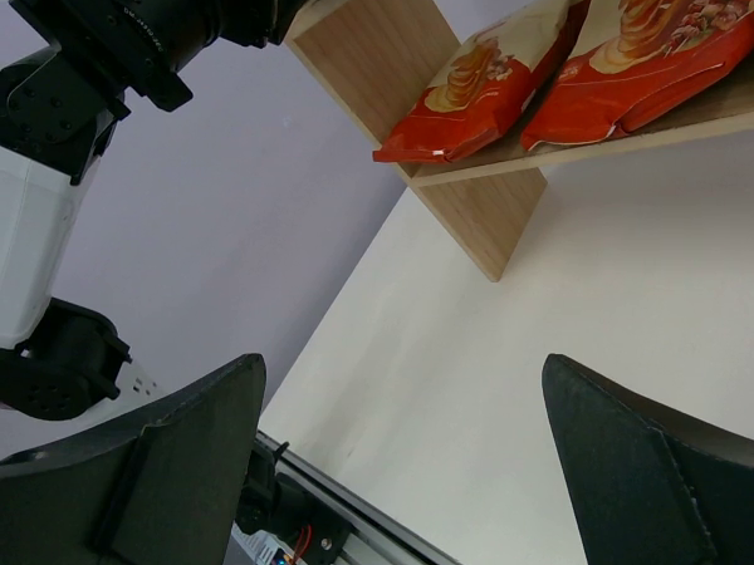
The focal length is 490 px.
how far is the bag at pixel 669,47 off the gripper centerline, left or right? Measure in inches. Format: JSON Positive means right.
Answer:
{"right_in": 8.2}
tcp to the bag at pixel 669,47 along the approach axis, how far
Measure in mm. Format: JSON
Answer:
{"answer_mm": 315}
